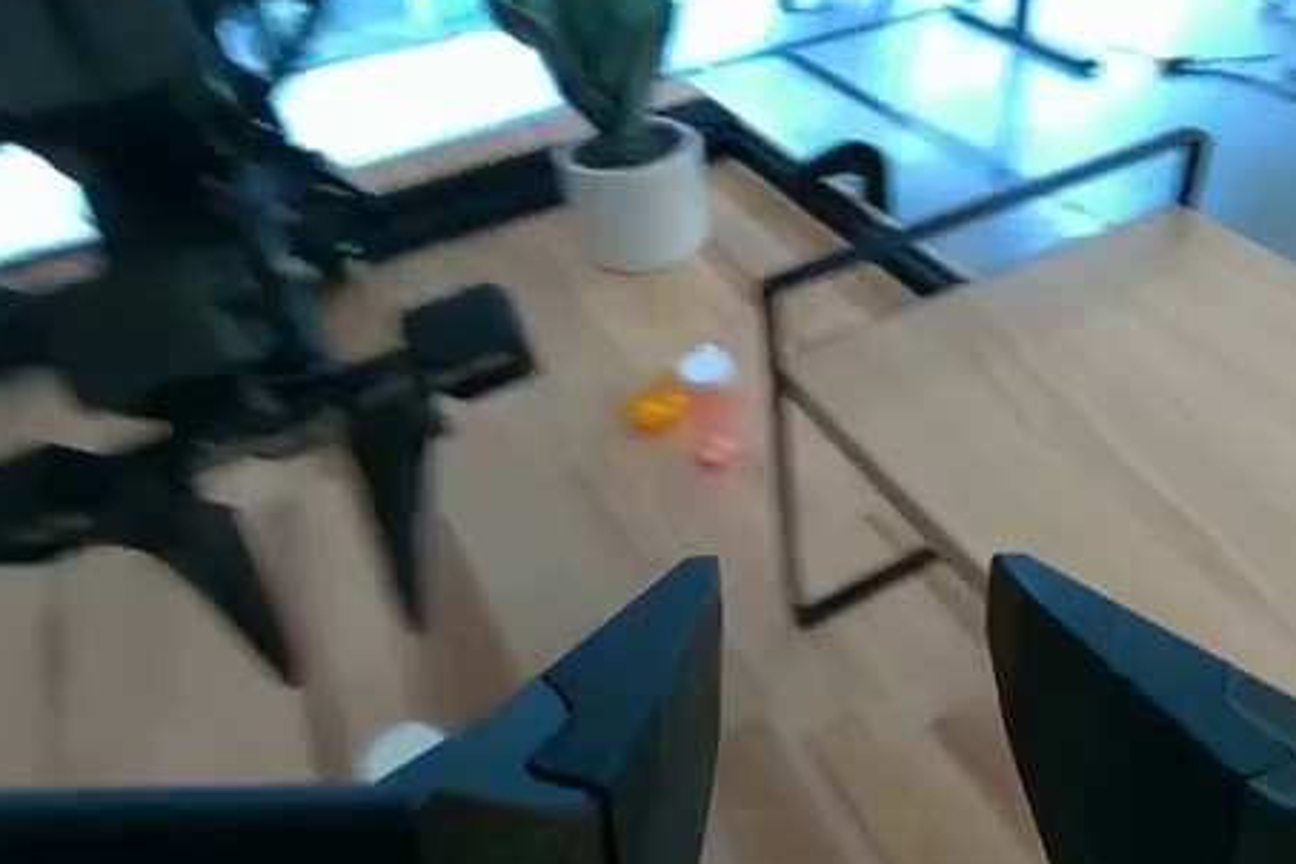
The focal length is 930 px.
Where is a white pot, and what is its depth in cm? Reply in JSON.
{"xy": [633, 204], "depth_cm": 62.2}
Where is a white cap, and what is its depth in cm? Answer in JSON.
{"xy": [710, 370], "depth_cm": 46.7}
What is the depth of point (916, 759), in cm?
37.1
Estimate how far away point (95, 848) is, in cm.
3.5
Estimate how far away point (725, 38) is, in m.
3.371
